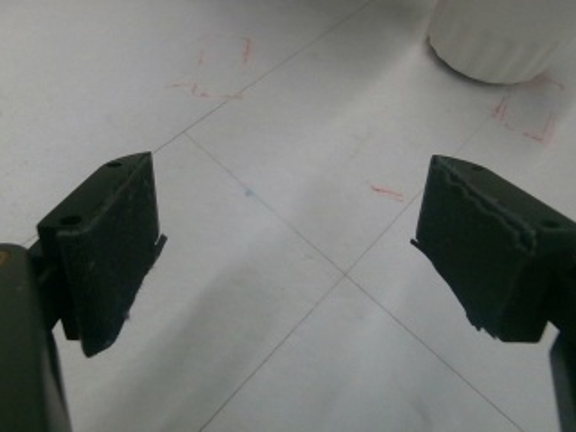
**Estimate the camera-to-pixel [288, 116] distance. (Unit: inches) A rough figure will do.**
Approx. 7 in.

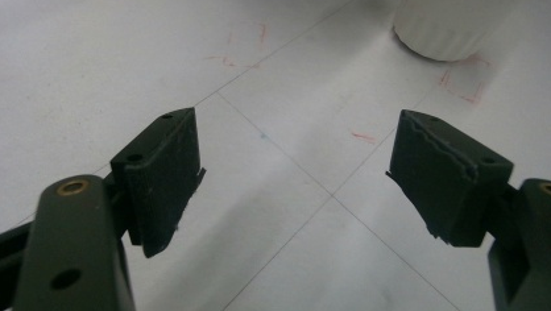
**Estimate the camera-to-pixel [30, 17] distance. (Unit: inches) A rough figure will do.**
Approx. 8 in.

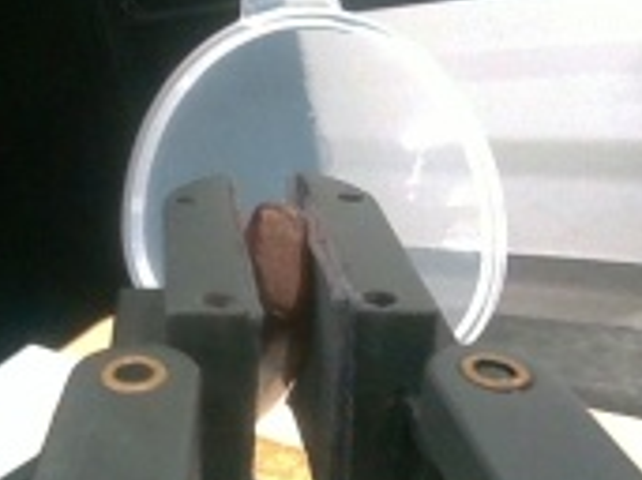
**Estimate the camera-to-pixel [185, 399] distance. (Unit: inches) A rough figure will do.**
Approx. 3 in.

